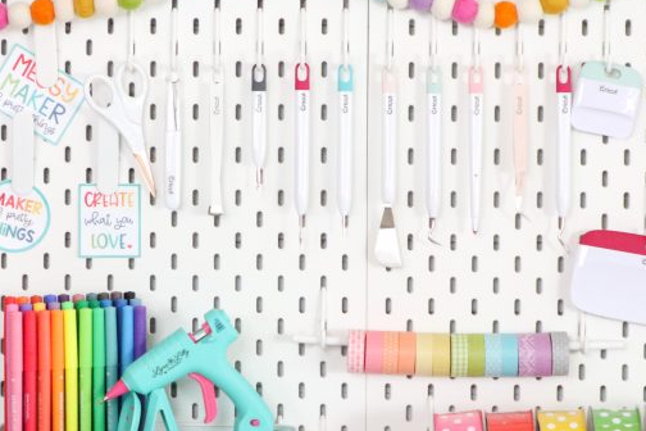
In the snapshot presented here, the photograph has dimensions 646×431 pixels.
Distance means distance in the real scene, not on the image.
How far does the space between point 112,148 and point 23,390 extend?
0.32m

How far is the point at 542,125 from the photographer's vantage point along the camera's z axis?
160 centimetres

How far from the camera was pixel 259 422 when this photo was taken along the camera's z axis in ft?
4.94

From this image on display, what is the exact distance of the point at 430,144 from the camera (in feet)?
5.16

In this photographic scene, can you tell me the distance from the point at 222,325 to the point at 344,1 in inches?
17.0

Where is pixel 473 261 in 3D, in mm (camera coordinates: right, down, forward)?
(187, 57, 1588)

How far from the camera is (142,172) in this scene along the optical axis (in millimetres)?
1576

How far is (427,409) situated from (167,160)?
449mm

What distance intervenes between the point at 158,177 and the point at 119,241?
0.31 ft

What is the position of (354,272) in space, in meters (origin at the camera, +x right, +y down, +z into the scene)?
(0.04, 0.07, 1.59)

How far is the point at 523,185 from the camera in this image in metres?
1.59

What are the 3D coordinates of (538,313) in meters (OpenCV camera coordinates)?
(0.27, 0.12, 1.59)

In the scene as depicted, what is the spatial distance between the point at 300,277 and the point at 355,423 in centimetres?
19

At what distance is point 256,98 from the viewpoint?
1574mm

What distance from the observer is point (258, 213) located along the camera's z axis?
159cm

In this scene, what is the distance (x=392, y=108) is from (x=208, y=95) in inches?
9.2

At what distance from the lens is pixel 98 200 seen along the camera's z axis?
1589mm

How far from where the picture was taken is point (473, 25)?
1.59 metres
